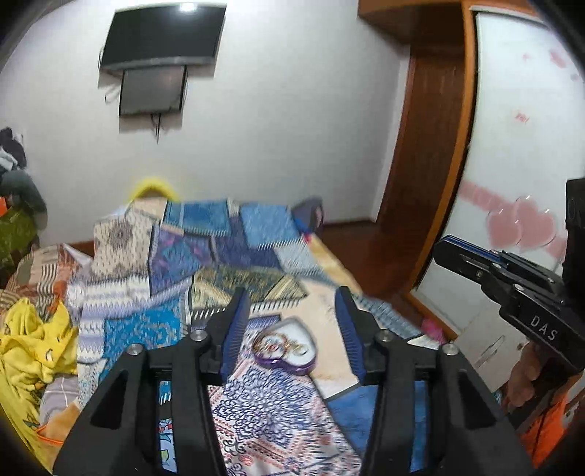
How far is point x=435, y=119 from where the picture was taken, in metres? Reply in plain English.
Relative to the camera, point x=435, y=119 sits at a depth of 1.46 m.
How far off is point x=313, y=353 from whoever took this picture, in metres? Reply in plain English.
By my estimate, point x=313, y=353 is 0.31 m from the camera.
distance camera point x=336, y=132
Report lengths in metres. Reply in plain English.
Point x=336, y=132 is at a depth of 1.66 m.
How far apart, point to point, are point x=291, y=147 and point x=435, y=119, in metres? Reply in plain English.
From point x=291, y=147 to point x=435, y=119 it is 1.29 m.
What's the distance from my viewpoint to point x=251, y=135, in metres? Reply in plain English.
In this image, the depth of point x=251, y=135 is roughly 1.37 m.
